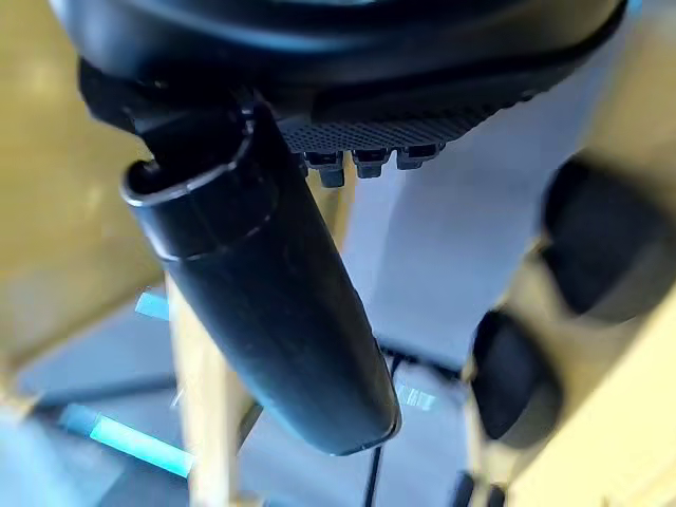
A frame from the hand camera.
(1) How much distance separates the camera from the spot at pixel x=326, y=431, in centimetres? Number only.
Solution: 7.9
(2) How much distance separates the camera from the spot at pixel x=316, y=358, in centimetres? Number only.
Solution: 6.6
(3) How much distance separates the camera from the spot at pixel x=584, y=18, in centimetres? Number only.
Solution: 4.5
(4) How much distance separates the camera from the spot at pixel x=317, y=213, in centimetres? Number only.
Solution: 6.1
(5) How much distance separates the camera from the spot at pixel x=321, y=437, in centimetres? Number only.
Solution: 8.0
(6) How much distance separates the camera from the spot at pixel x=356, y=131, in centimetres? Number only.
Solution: 6.1
